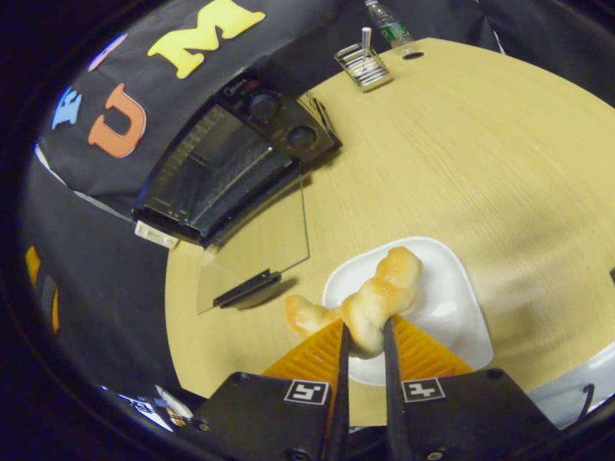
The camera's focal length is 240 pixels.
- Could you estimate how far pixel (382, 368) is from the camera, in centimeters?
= 15.8
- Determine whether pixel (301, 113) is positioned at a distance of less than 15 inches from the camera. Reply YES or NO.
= YES
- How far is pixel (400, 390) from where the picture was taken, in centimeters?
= 5.9
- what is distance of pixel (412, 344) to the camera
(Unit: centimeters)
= 9.3
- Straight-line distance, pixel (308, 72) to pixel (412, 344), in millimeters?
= 772
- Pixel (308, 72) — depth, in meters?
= 0.553
